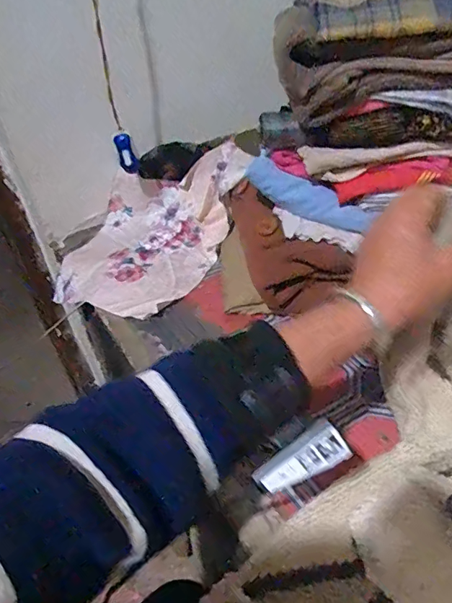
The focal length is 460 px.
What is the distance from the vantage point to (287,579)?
1.263 feet

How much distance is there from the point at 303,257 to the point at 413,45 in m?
0.25

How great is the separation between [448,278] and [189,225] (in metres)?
0.55

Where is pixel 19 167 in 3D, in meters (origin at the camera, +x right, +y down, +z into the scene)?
(-0.361, -0.232, 0.827)

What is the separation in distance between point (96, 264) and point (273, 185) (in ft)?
1.11

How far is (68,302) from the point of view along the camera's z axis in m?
0.76

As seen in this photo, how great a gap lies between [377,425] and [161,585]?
28.1cm

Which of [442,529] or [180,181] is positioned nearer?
[442,529]

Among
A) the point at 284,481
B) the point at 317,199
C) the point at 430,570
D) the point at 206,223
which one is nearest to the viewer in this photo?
the point at 284,481

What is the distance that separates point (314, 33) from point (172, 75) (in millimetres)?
438

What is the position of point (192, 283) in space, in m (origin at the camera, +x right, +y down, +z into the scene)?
(-0.053, -0.028, 0.735)

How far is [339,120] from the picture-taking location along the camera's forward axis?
1.743 ft

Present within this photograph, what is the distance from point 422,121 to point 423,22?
0.332ft

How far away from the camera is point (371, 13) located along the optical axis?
18.25 inches

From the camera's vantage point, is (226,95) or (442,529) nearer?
(442,529)

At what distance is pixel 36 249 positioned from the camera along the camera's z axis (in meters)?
1.01

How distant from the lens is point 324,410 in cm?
54.6

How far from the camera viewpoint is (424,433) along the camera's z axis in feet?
1.55

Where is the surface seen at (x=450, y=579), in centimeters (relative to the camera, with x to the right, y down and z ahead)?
(19.1, 23.7, 38.1)

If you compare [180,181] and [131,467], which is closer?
[131,467]

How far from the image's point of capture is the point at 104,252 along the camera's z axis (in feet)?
2.59

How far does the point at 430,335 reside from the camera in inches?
16.78

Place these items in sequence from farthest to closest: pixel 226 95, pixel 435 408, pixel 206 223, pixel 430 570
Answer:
pixel 226 95
pixel 206 223
pixel 435 408
pixel 430 570
